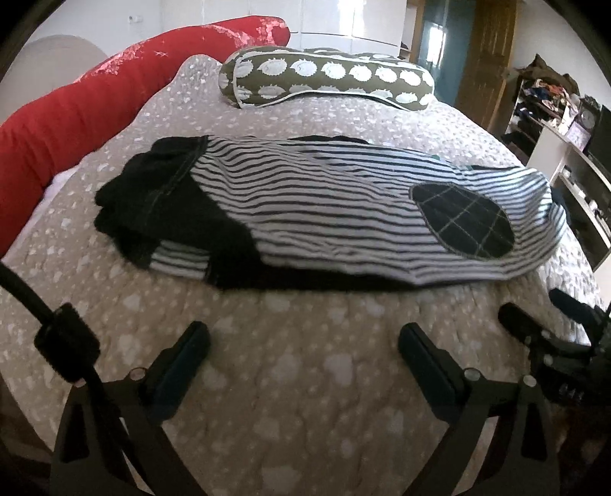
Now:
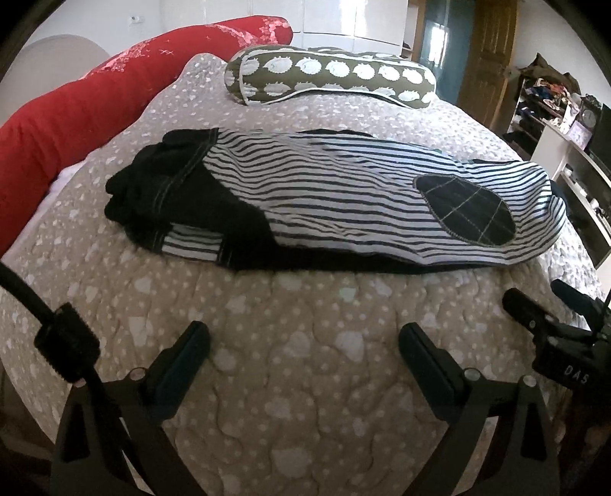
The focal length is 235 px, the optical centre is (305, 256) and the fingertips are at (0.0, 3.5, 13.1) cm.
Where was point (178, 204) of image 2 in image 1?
[164, 218]
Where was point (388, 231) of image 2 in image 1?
[380, 247]
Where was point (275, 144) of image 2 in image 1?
[264, 153]
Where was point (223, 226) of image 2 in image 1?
[209, 244]
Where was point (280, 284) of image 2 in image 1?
[267, 304]
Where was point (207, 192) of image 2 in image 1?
[195, 205]
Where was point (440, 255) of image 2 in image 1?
[435, 272]
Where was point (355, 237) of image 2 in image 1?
[345, 257]
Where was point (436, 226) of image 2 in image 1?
[431, 240]
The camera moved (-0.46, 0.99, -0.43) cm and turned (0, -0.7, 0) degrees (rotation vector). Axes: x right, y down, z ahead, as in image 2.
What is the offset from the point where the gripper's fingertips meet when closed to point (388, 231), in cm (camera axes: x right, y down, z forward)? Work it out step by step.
Same point in image 1: (380, 247)
Lens distortion: small
Without the rotation = (380, 247) rotated by (0, 0.7, 0) degrees = (383, 247)
Parallax in y = 247 - 231 = 16 px
Pixels from centre = 247 - 256 = -9 px
Depth = (focal length × move down - pixels from centre × move ahead) / parallax = (235 × 0.99 - (-9) × (-0.43)) / 16 = (232.65 - 3.87) / 16 = 228.78 / 16 = 14.3 cm
Right of the camera ≈ 5.3 cm
Down from the camera ≈ -1.6 cm
From the fingertips = (right, down, depth) - fingertips = (5.3, -1.6, 14.3) - (0.0, 3.5, 13.1) = (5.3, -5.1, 1.2) cm
Between the fingers? no
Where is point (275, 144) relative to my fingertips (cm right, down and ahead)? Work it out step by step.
Same point in image 1: (264, 153)
Lens distortion: small
Without the rotation = (264, 153) rotated by (0, 0.7, 0) degrees = (267, 153)
Parallax in y = 153 - 144 = 9 px, too small to triangulate
Depth ≈ 17.1 cm
Right of the camera ≈ -2.4 cm
Down from the camera ≈ -9.0 cm
From the fingertips = (right, down, depth) - fingertips = (-2.4, -9.0, 17.1) - (0.0, 3.5, 13.1) = (-2.4, -12.5, 4.0) cm
Between the fingers? no
